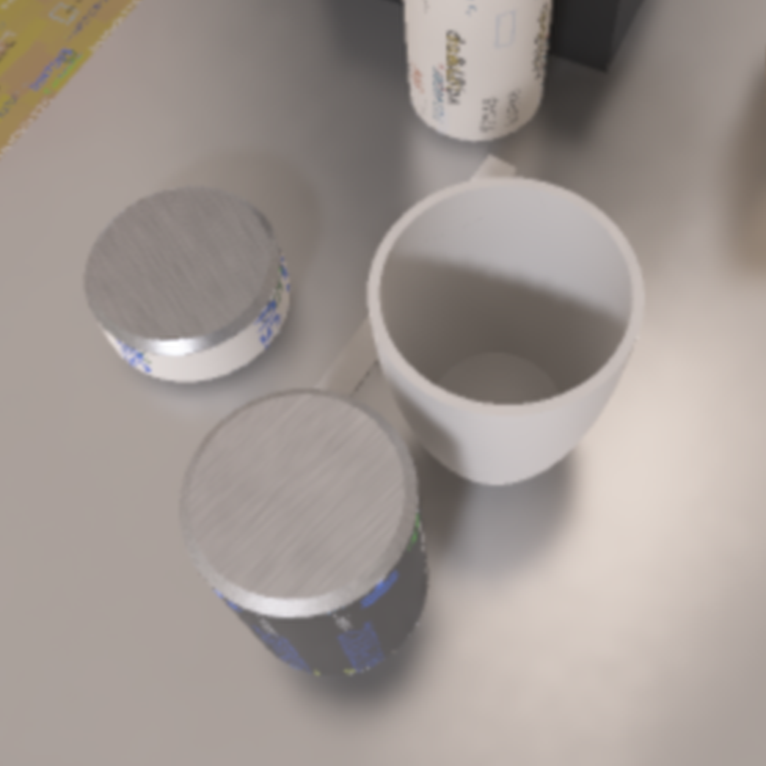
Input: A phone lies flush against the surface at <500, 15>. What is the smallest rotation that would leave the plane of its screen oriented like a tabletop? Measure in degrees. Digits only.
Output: 90
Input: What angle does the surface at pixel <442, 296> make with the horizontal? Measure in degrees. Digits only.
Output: 82
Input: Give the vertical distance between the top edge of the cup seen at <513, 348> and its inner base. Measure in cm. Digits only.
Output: 10.2
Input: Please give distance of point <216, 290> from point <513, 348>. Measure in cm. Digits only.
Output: 12.9
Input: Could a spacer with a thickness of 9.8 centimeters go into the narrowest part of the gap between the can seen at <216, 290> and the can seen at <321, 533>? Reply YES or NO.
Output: NO
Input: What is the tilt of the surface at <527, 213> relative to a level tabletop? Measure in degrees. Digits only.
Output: 88
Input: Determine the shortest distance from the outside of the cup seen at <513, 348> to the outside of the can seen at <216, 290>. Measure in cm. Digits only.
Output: 6.5
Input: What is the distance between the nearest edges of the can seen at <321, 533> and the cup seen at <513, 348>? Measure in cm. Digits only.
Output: 1.3
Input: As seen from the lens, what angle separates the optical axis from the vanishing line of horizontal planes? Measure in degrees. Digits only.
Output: 64
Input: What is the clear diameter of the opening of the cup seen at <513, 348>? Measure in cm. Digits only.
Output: 8.4
